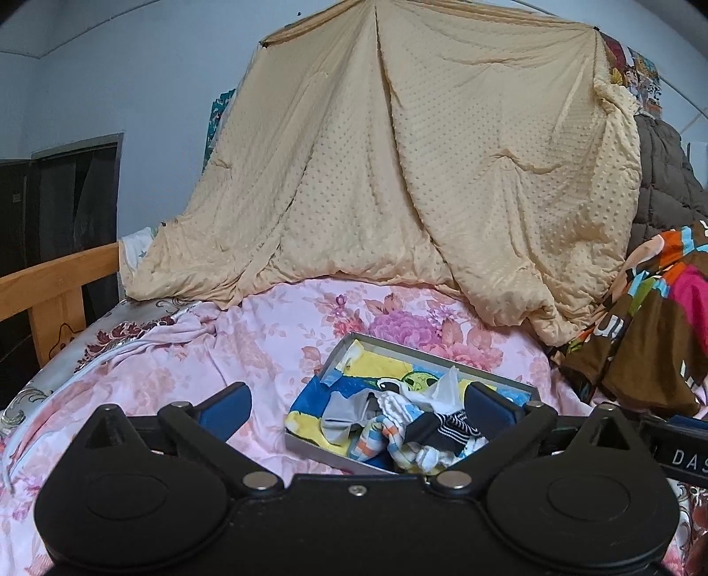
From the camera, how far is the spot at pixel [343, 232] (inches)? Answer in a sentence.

The spot at pixel [343, 232] has a depth from the camera of 27.5 inches.

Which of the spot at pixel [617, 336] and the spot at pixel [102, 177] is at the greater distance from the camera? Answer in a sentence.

In this photo, of the spot at pixel [617, 336] and the spot at pixel [102, 177], the more distant one is the spot at pixel [102, 177].

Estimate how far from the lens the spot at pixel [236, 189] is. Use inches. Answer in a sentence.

The z-distance from the camera to the spot at pixel [236, 189] is 33.1 inches.

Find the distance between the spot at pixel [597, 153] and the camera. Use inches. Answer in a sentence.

The spot at pixel [597, 153] has a depth from the camera of 21.5 inches.

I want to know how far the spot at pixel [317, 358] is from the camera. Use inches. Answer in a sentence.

From the lens, the spot at pixel [317, 358] is about 21.2 inches away.

